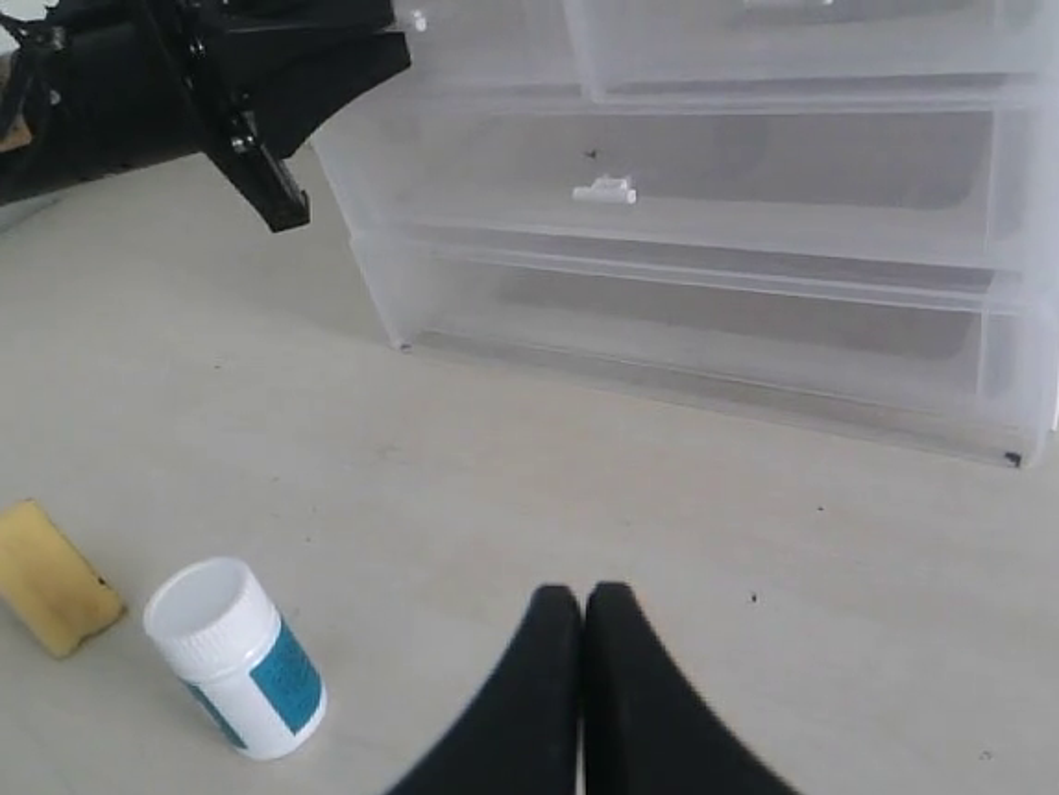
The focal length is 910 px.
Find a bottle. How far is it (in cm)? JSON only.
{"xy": [235, 662], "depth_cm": 29.6}
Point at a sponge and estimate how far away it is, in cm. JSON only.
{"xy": [52, 577], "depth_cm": 39.3}
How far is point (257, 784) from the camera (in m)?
0.317
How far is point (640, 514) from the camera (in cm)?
38.5
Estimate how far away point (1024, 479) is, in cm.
35.4
